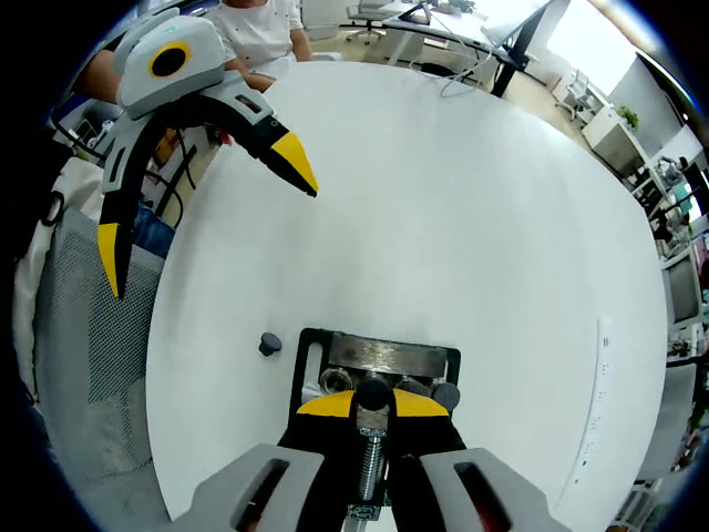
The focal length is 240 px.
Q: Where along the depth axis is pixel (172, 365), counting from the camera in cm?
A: 16.7 centimeters
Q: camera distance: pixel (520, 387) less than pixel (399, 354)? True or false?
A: false
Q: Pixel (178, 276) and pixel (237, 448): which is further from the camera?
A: pixel (178, 276)
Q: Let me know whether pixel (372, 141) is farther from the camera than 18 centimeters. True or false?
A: true
